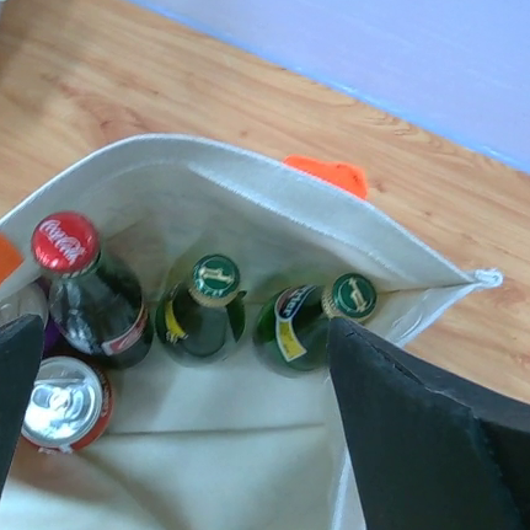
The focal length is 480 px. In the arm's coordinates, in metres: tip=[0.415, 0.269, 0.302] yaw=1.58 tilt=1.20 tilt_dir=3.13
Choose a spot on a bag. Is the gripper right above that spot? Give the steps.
Bag: pixel (220, 462)
Going straight down, the gripper lands at: (173, 395)
Gap right in the picture ≈ 0.042 m
Gap up in the picture ≈ -0.054 m
Picture right, in the arm's axes = (cos(yaw), sin(yaw)) = (cos(1.58), sin(1.58)) = (-0.009, 1.000)
Picture up, in the arm's axes = (-sin(yaw), cos(yaw)) = (-1.000, -0.009)
Move = gap right × picture right + gap up × picture up = 0.042 × (-0.009, 1.000) + (-0.054) × (-1.000, -0.009) = (0.054, 0.042) m
Goal = tip + move = (0.415, 0.269) + (0.054, 0.042) = (0.469, 0.311) m
Distance to move = √(0.054² + 0.042²) = 0.068 m
Lined up (within 0.02 m)? 0.068 ≥ 0.02, so no
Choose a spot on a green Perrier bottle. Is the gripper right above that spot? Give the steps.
Green Perrier bottle: pixel (201, 317)
Going straight down, the gripper lands at: (173, 395)
Gap right in the picture ≈ 0.014 m
Gap up in the picture ≈ 0.038 m
Picture right, in the arm's axes = (cos(yaw), sin(yaw)) = (cos(1.58), sin(1.58)) = (-0.009, 1.000)
Picture up, in the arm's axes = (-sin(yaw), cos(yaw)) = (-1.000, -0.009)
Move = gap right × picture right + gap up × picture up = 0.014 × (-0.009, 1.000) + 0.038 × (-1.000, -0.009) = (-0.038, 0.014) m
Goal = tip + move = (0.415, 0.269) + (-0.038, 0.014) = (0.377, 0.283) m
Distance to move = √((-0.038)² + 0.014²) = 0.040 m
Lined up (within 0.02 m)? 0.040 ≥ 0.02, so no
